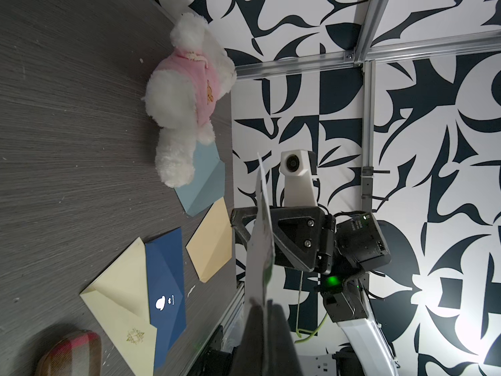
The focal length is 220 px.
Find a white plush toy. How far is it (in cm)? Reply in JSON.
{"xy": [177, 99], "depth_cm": 29.5}
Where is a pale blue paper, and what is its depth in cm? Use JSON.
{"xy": [197, 194], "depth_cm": 55.2}
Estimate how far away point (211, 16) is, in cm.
50.0
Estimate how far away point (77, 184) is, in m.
0.280
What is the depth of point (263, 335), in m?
0.074
